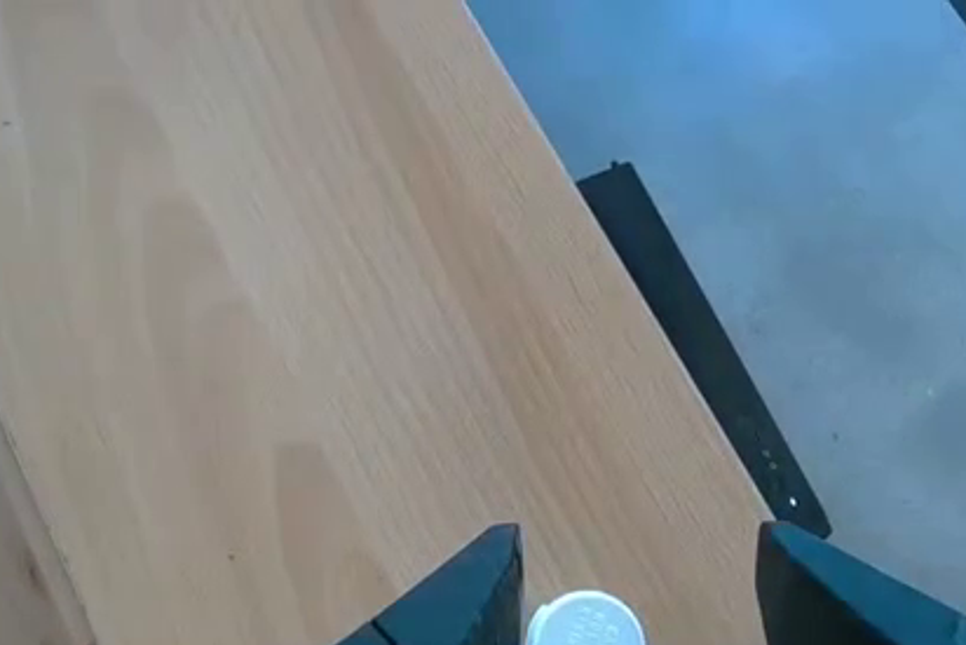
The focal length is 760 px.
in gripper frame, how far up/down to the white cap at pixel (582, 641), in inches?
Move 2.0 inches down.
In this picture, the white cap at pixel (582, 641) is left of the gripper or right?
Left, judging by the image.
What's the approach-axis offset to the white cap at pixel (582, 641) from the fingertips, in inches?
That'd be 1.8 inches.
